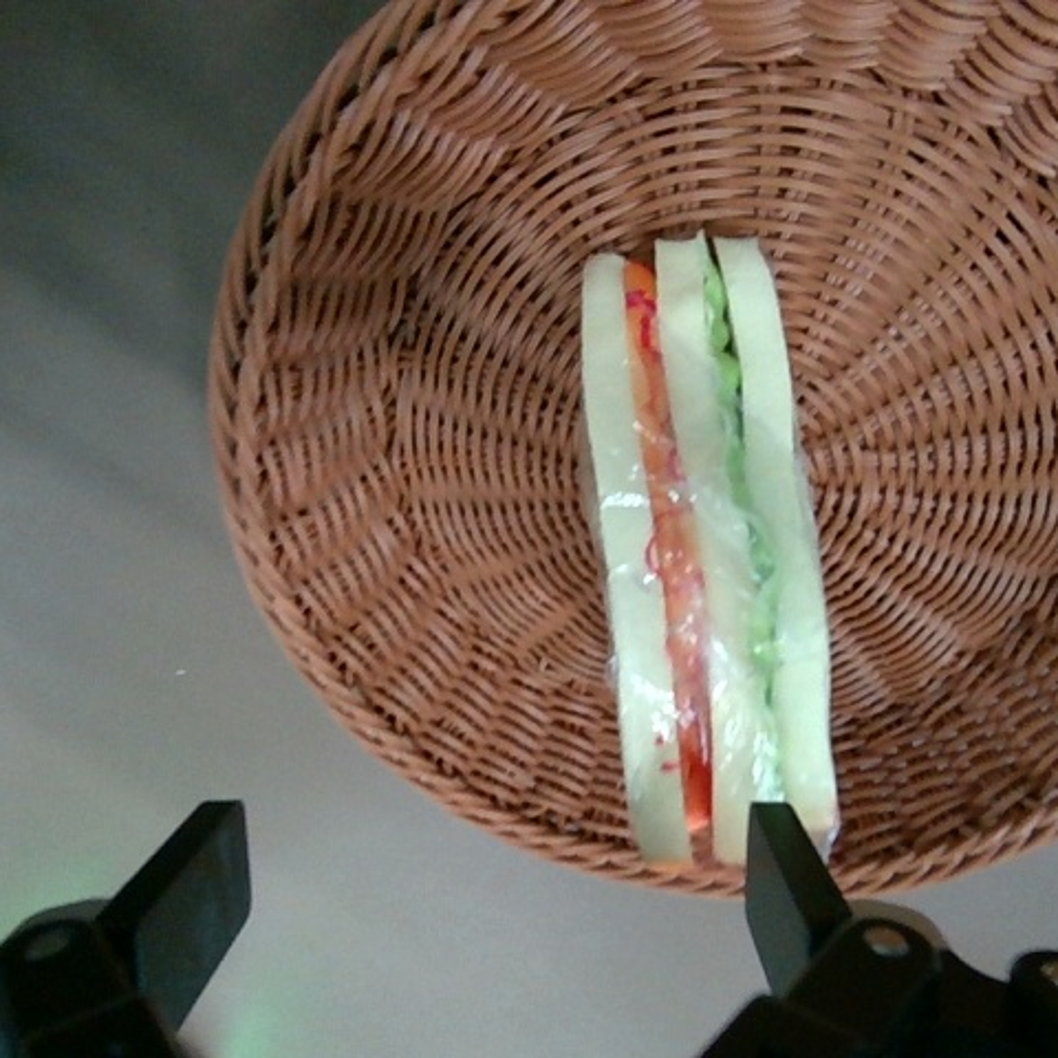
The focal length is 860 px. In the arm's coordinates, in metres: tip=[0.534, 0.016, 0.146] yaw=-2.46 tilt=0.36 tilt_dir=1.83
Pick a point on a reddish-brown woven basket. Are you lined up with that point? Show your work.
Reddish-brown woven basket: pixel (999, 197)
Spot straight below the gripper: (588, 513)
Error right in the picture: about 0.106 m
Error up in the picture: about 0.096 m
Picture right, in the arm's axes = (cos(yaw), sin(yaw)) = (cos(-2.46), sin(-2.46)) = (-0.777, -0.630)
Picture up, in the arm's axes = (-sin(yaw), cos(yaw)) = (0.630, -0.777)
Move = error right * picture right + error up * picture up = 0.106 * (-0.777, -0.630) + 0.096 * (0.630, -0.777) = (-0.022, -0.141) m
Target = tip + move = (0.534, 0.016) + (-0.022, -0.141) = (0.512, -0.125) m
Distance to move = sqrt((-0.022)^2 + (-0.141)^2) = 0.143 m
Lined up (within 0.02 m)? 0.143 >= 0.02, so no
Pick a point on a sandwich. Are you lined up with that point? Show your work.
Sandwich: pixel (706, 527)
Spot straight below the gripper: (588, 513)
Error right in the picture: about 0.036 m
Error up in the picture: about 0.030 m
Picture right, in the arm's axes = (cos(yaw), sin(yaw)) = (cos(-2.46), sin(-2.46)) = (-0.777, -0.630)
Picture up, in the arm's axes = (-sin(yaw), cos(yaw)) = (0.630, -0.777)
Move = error right * picture right + error up * picture up = 0.036 * (-0.777, -0.630) + 0.030 * (0.630, -0.777) = (-0.009, -0.046) m
Target = tip + move = (0.534, 0.016) + (-0.009, -0.046) = (0.525, -0.030) m
Distance to move = sqrt((-0.009)^2 + (-0.046)^2) = 0.047 m
Lined up (within 0.02 m)? 0.047 >= 0.02, so no
